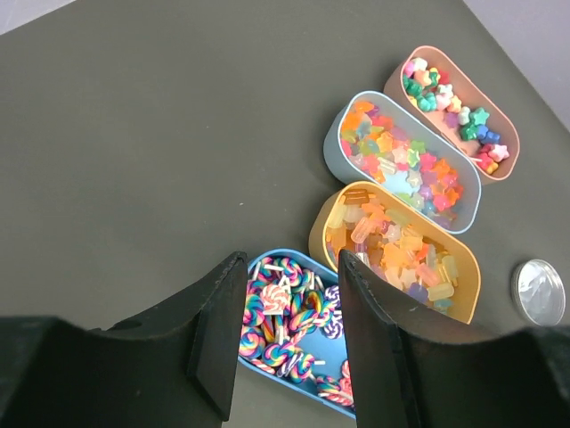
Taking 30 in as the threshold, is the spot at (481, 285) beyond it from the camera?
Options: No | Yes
No
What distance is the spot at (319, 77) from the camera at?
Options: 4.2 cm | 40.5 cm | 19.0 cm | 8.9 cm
40.5 cm
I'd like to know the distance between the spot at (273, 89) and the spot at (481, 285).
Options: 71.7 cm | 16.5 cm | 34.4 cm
34.4 cm
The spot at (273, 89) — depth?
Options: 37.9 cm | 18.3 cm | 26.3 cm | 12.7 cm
37.9 cm
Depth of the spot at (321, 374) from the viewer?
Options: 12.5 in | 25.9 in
12.5 in
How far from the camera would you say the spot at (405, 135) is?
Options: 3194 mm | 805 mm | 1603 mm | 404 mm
404 mm
